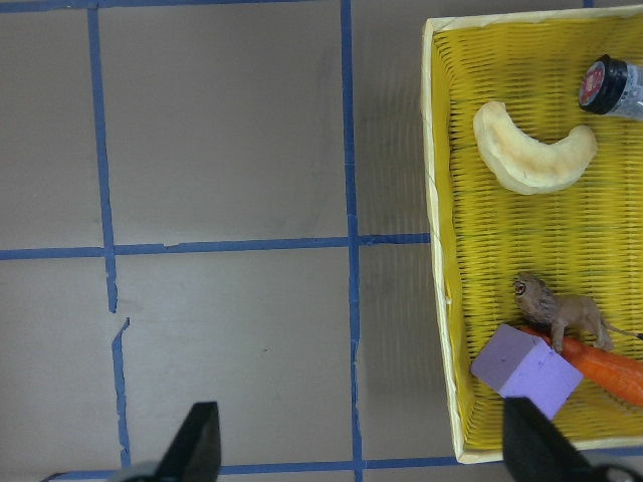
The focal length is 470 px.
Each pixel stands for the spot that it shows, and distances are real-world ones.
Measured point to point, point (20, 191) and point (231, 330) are 0.25 metres apart.
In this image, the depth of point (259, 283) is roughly 0.47 metres.
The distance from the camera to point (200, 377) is 0.48 metres.
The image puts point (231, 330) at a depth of 0.47 metres.
